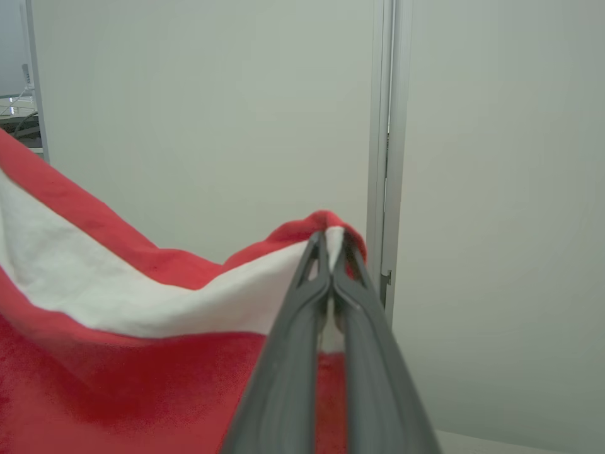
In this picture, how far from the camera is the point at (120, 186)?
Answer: 92 centimetres
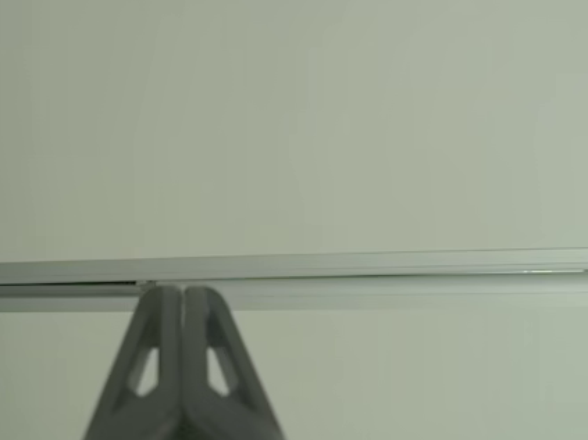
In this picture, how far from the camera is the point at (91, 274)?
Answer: 75 centimetres
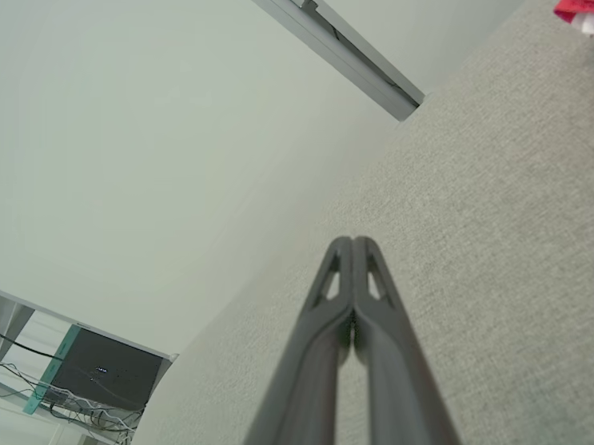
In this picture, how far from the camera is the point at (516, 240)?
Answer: 18 centimetres
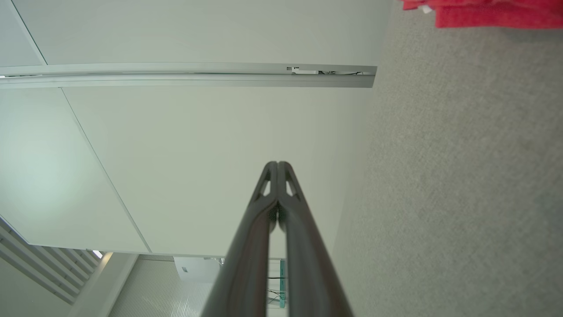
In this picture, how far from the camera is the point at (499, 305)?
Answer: 13 centimetres
